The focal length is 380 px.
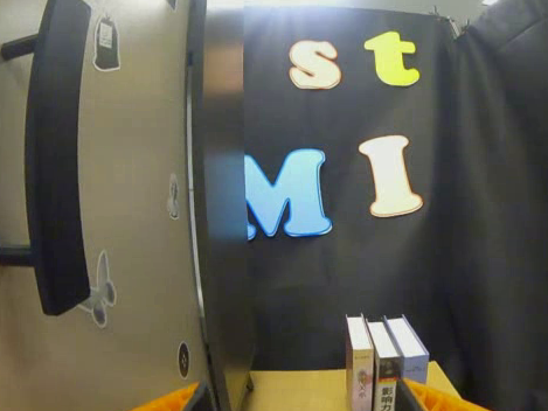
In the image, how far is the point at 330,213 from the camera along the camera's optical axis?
43.10 inches

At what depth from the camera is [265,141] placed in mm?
1141

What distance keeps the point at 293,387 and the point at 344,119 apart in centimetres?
88.3

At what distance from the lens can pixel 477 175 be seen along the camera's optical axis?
0.960 m

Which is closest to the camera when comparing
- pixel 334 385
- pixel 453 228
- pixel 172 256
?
pixel 172 256

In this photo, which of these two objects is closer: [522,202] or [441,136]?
[522,202]

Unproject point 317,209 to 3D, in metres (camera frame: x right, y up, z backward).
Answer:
(0.127, -0.014, -1.101)

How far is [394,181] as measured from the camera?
108.6 centimetres

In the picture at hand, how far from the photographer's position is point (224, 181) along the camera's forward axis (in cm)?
51.7

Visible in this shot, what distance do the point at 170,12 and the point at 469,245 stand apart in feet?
3.154

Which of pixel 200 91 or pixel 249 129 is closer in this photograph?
pixel 200 91

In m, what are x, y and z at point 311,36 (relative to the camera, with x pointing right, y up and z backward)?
(0.121, 0.679, -1.199)

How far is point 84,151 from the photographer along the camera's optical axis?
0.199 metres

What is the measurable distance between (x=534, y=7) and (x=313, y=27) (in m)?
0.767

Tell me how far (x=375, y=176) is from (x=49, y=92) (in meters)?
1.062

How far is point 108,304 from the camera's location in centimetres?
21.5

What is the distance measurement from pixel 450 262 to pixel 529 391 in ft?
1.627

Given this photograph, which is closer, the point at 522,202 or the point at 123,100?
the point at 123,100

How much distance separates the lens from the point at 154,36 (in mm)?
305

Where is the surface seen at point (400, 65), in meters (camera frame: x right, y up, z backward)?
(0.430, 0.558, -1.172)

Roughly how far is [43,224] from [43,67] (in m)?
0.061

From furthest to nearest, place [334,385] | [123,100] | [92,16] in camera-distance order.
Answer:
[334,385]
[123,100]
[92,16]

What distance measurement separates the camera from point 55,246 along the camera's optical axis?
0.379ft
